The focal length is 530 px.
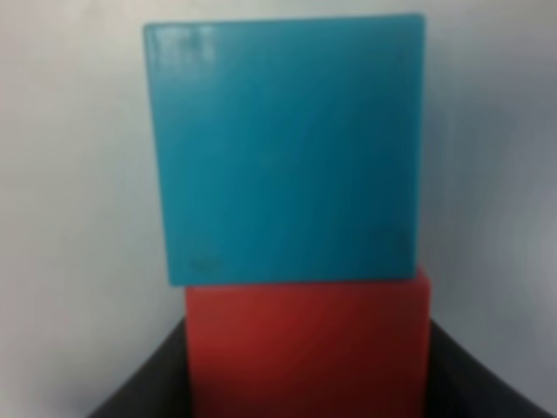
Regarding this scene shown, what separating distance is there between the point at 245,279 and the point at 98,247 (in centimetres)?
5.5

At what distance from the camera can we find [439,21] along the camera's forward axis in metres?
0.12

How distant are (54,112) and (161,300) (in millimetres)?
52

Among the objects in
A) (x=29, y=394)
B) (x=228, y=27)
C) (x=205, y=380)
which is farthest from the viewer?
(x=29, y=394)

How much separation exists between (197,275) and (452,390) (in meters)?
0.05

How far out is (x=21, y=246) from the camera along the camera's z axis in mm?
132

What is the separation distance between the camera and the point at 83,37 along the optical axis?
0.12 meters

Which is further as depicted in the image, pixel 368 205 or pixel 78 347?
pixel 78 347

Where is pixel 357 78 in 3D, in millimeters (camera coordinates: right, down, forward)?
(12, -20, 83)

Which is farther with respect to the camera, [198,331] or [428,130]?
[428,130]

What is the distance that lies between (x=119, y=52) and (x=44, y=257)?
54mm

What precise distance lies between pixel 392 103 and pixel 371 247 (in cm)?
2.5

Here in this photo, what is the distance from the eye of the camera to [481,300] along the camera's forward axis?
0.460 ft

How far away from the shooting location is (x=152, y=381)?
0.331 feet

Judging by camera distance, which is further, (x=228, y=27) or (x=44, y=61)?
(x=44, y=61)

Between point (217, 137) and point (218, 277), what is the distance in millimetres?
25

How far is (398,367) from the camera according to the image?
0.10 metres

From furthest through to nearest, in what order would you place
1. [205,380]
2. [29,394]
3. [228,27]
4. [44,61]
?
[29,394] → [44,61] → [205,380] → [228,27]

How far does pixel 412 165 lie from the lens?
0.287ft

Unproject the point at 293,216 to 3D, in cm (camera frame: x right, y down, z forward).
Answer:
(0.2, 0.1, 9.1)

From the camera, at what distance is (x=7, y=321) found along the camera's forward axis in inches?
5.43

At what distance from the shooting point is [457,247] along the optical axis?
13.7cm

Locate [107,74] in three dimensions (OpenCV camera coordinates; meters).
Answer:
(-0.040, -0.031, 0.123)
